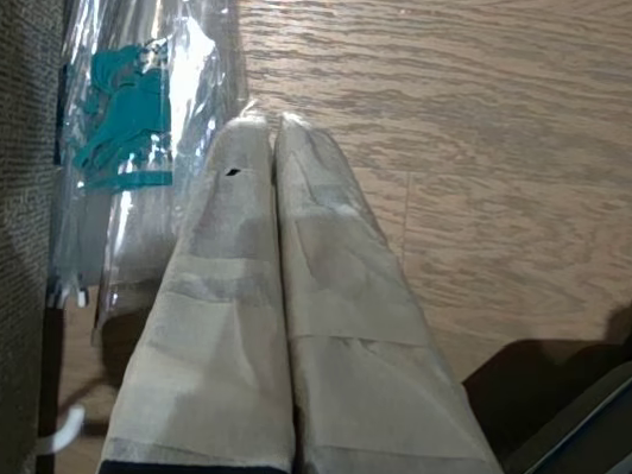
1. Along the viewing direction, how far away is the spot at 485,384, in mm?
640
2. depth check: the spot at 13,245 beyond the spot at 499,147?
no
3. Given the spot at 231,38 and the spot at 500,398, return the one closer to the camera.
spot at 231,38
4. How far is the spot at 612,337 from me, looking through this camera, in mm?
647
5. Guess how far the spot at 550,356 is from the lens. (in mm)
643
